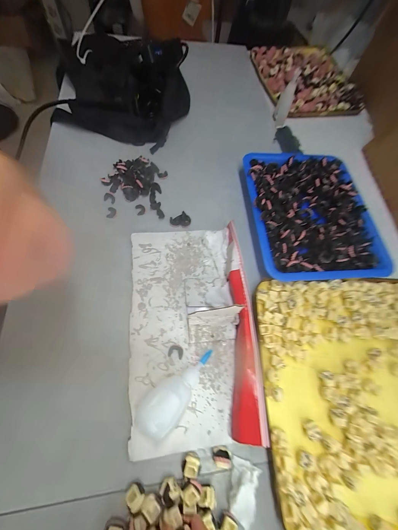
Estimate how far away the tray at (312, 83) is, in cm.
50.2
